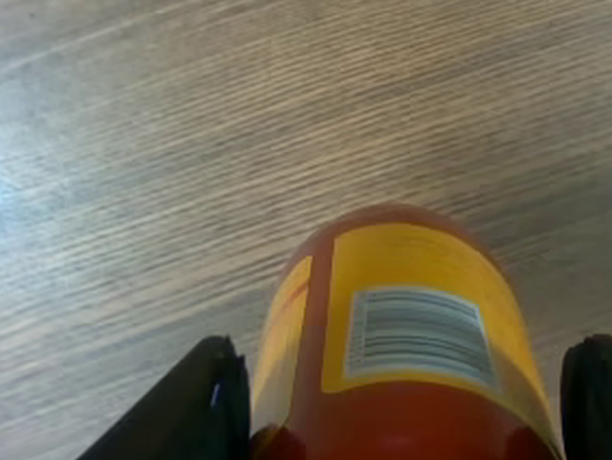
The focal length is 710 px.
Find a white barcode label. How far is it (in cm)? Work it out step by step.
Pixel: (417, 333)
Edges: (350, 329), (484, 339)
Size in the image = √((484 - 350)² + (339 - 329)²) = 134 px
Physical size ≈ 2.1 cm
Depth = focal length × physical size / size in the image = 710 × 2.1 / 134 = 11.1 cm
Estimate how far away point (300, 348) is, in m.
0.11
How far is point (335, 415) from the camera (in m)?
0.09
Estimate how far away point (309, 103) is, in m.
0.27
